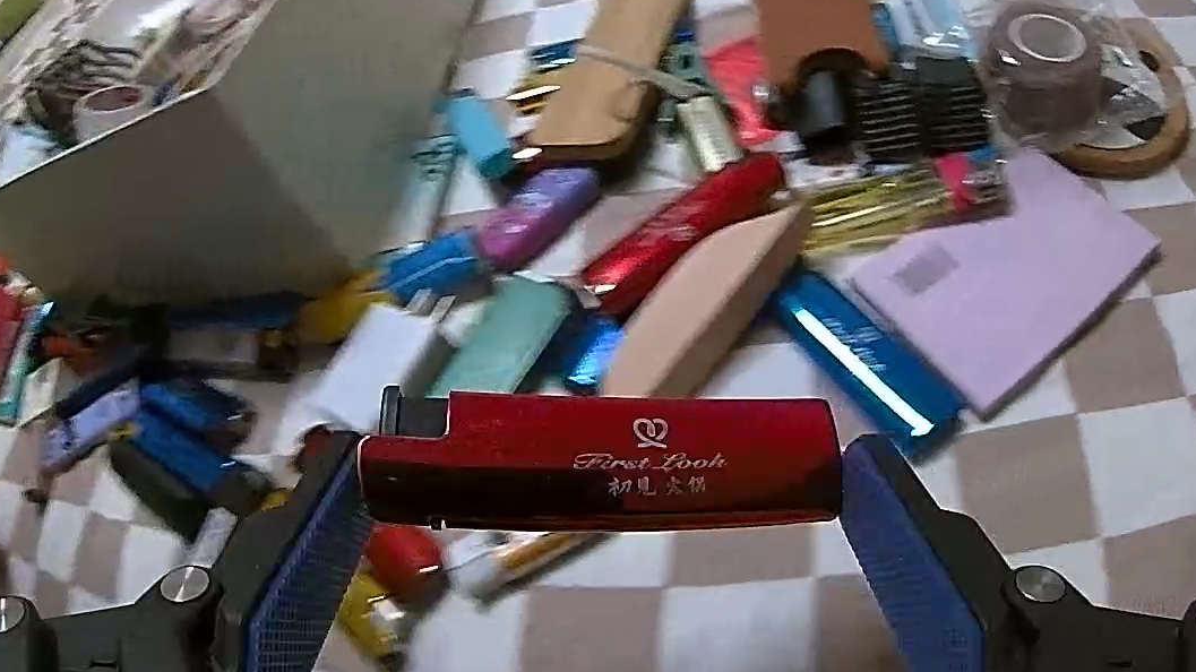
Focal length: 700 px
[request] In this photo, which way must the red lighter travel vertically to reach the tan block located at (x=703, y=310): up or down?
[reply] up
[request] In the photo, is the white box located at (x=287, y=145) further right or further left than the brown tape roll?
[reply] left
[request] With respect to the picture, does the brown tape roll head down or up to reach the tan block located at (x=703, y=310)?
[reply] down
